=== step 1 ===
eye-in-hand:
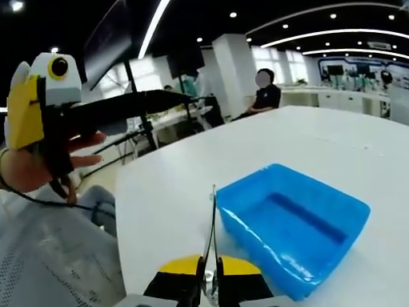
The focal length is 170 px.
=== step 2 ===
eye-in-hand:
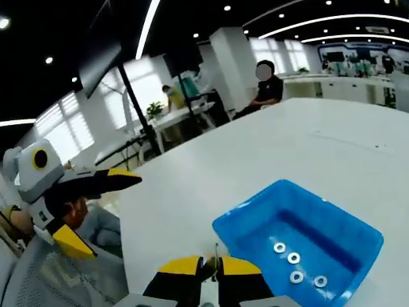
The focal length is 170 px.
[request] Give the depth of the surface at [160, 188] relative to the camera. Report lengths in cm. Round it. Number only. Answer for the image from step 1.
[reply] 39
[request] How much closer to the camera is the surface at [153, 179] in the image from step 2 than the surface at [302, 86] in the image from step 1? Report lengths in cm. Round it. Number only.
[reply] 364
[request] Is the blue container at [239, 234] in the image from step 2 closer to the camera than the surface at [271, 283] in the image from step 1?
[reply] no
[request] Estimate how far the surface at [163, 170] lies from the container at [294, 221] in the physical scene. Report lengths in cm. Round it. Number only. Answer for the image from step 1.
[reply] 39
